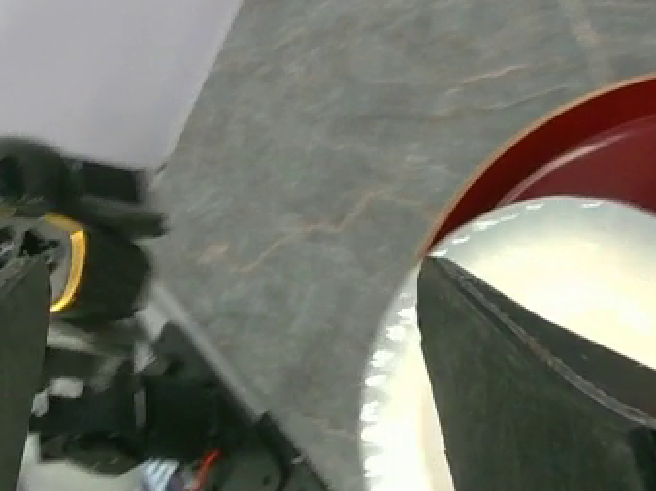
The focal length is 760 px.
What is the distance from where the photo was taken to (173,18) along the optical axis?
29.70 inches

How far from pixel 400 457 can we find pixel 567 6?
27.1cm

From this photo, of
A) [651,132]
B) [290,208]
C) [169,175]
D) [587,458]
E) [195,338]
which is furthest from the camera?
[169,175]

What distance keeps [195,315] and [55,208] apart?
1.590 ft

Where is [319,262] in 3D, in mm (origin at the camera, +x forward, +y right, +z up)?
(550, -7, -12)

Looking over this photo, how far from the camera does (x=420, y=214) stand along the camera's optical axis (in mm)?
493

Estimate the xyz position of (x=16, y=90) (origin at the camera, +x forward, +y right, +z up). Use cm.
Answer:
(69.7, -30.1, 15.0)

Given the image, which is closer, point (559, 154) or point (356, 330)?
point (559, 154)

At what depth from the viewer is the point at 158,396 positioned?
0.54 metres

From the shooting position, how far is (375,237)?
517mm

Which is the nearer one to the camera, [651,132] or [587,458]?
[587,458]

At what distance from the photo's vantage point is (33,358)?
136 mm

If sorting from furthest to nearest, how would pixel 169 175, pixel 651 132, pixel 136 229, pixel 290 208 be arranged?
pixel 169 175 → pixel 290 208 → pixel 651 132 → pixel 136 229

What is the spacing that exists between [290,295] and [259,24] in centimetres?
26.5

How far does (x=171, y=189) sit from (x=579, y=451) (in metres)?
0.66

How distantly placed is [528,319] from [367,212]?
414 mm

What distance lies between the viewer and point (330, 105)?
578mm

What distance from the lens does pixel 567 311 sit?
0.38m

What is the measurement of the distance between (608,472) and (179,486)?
1.851 feet

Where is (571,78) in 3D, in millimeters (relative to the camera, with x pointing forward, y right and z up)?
(435, 136, 94)

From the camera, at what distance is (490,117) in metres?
0.47

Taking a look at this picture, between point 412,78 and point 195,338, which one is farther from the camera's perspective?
point 195,338

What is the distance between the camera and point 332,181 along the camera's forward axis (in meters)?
0.56
